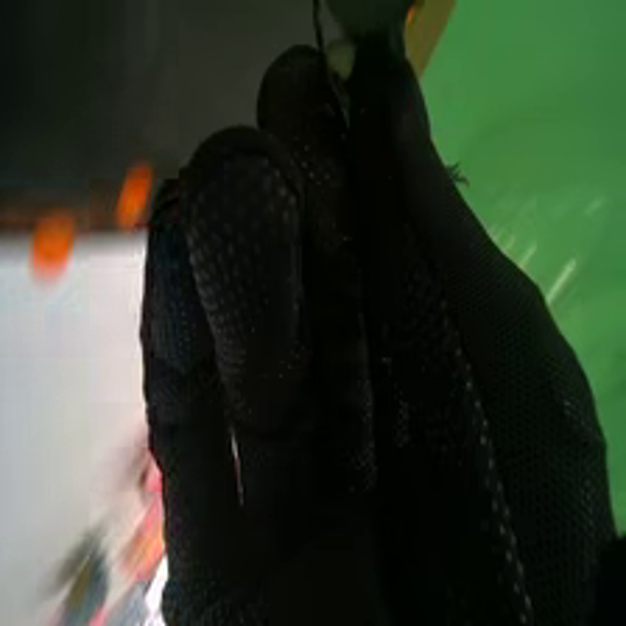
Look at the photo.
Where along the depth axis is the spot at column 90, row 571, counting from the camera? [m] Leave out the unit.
0.265
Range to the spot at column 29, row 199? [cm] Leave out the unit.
10.7
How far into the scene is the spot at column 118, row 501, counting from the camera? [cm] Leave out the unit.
24.8
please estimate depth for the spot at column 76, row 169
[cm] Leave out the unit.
11.4
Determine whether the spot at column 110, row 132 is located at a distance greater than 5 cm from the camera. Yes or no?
Yes.
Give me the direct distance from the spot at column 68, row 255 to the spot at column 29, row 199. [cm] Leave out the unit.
2.2
